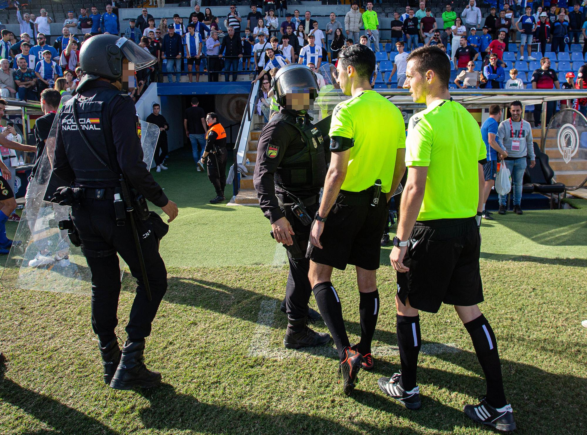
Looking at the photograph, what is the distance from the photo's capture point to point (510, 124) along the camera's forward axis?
7.34m

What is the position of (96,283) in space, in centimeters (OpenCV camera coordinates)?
(-120, 40, 258)

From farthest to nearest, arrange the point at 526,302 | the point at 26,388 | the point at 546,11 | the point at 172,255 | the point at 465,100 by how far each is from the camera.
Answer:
the point at 546,11
the point at 465,100
the point at 172,255
the point at 526,302
the point at 26,388

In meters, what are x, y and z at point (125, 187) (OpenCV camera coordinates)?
(-0.96, -0.17, 2.43)

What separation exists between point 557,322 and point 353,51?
259 centimetres

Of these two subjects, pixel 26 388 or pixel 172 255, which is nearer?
pixel 26 388

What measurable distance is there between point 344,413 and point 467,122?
1.72m

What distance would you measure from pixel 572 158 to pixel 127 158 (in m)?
8.87

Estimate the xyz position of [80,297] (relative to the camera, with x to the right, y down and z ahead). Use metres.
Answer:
(-1.98, 0.74, 3.95)

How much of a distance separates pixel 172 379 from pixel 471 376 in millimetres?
1890

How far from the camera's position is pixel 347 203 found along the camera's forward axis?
2.54 meters

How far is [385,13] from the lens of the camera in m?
19.0

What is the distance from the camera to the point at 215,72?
1378 cm

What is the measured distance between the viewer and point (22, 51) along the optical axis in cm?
1249

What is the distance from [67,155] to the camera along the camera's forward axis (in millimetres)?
2490

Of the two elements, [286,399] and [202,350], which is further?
[202,350]

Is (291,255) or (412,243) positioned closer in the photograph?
(412,243)

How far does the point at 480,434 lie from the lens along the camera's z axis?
219 cm

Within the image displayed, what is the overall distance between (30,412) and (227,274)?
2.24m

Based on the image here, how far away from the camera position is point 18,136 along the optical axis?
836 cm

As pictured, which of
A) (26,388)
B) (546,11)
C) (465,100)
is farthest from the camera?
(546,11)

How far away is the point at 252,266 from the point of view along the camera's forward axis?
4.71 meters

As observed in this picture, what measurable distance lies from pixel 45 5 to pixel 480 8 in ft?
65.7
